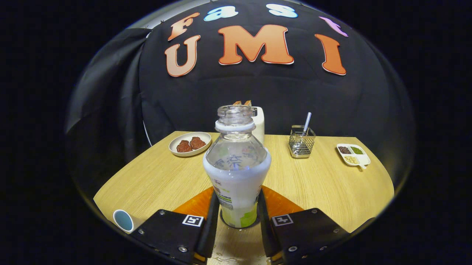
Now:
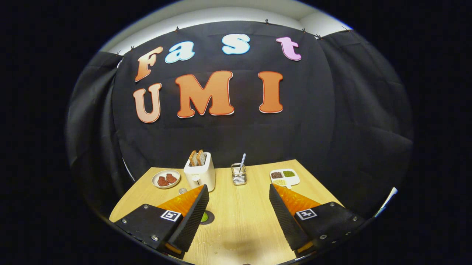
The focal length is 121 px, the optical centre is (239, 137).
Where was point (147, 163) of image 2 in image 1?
[172, 127]
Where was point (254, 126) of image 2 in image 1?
[318, 84]
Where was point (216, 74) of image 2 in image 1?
[268, 26]
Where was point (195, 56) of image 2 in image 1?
[239, 14]
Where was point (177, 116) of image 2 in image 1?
[218, 63]
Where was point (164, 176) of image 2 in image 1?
[189, 139]
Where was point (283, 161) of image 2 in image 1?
[343, 136]
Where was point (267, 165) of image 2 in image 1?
[328, 138]
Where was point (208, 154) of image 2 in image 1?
[258, 108]
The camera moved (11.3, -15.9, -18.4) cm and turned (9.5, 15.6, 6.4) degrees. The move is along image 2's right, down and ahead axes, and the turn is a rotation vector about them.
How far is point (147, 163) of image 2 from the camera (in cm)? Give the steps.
Match in image 1: (172, 127)
Lens distortion: too large to triangulate
Estimated depth ~ 82.4 cm
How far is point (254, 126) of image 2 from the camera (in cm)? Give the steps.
Match in image 1: (318, 84)
Lens distortion: too large to triangulate
Estimated depth ~ 73.2 cm
